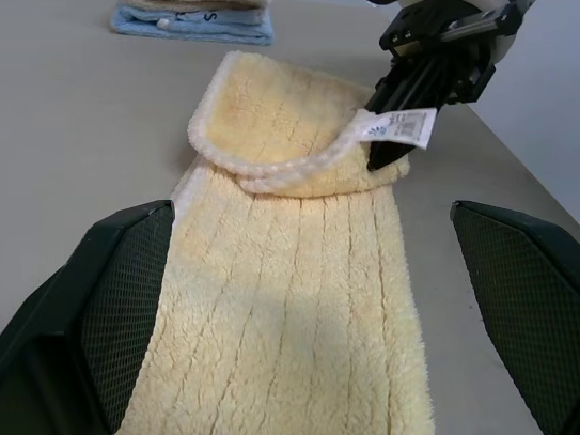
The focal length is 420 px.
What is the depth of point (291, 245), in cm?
19.1
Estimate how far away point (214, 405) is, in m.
0.126
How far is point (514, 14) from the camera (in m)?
0.204
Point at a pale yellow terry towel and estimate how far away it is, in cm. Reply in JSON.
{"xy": [288, 332], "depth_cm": 14.9}
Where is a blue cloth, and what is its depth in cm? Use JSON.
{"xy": [249, 28], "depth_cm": 41.5}
